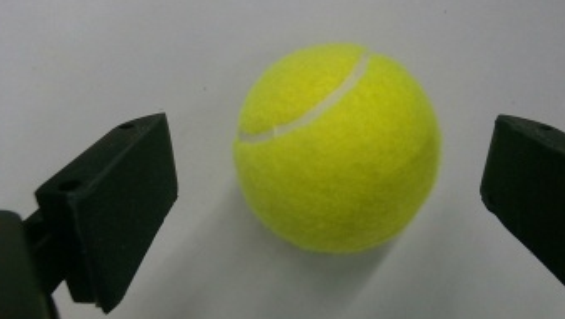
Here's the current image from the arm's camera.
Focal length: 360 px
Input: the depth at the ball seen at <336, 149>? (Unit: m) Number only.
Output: 0.089
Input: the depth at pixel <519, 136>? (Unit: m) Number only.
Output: 0.080
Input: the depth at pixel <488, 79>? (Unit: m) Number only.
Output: 0.171
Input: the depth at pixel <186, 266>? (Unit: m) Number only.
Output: 0.137
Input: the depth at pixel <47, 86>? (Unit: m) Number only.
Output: 0.159
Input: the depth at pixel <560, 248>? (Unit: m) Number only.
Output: 0.071
